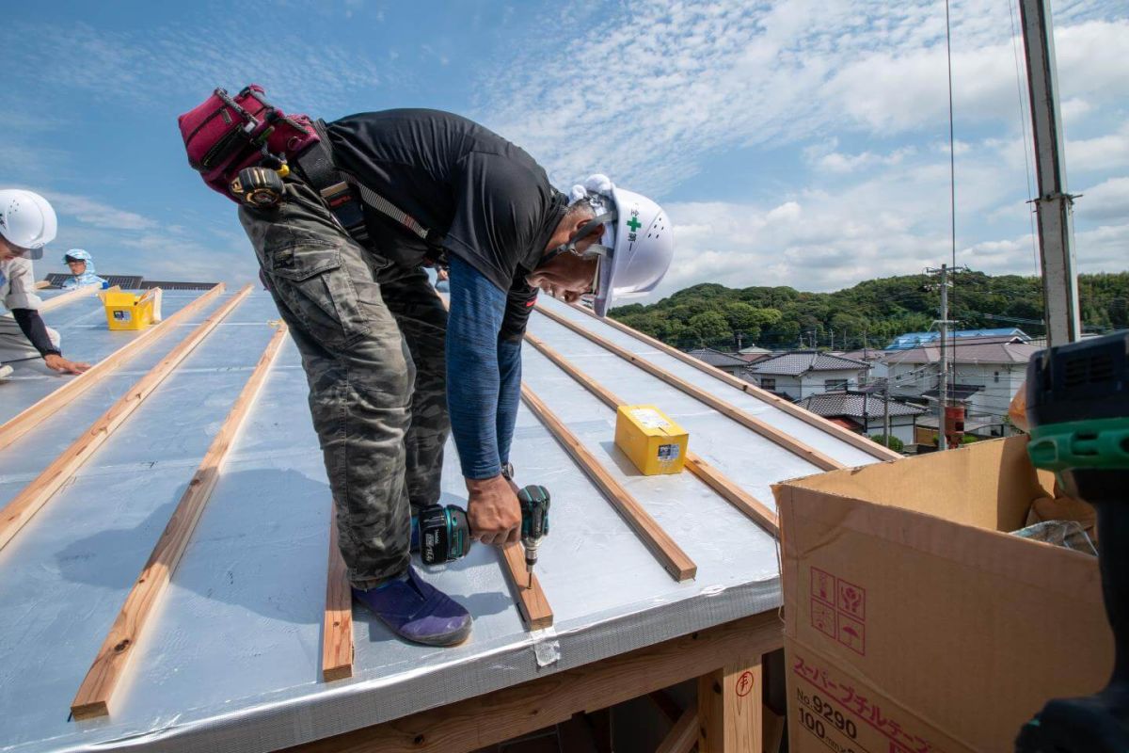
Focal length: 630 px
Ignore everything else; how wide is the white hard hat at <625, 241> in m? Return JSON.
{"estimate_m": 0.23}
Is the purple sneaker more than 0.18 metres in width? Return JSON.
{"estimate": false}
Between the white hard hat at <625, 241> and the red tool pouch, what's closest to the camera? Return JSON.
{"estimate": "red tool pouch"}
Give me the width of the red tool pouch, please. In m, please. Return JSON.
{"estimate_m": 0.24}
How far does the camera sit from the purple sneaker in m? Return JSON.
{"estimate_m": 1.15}
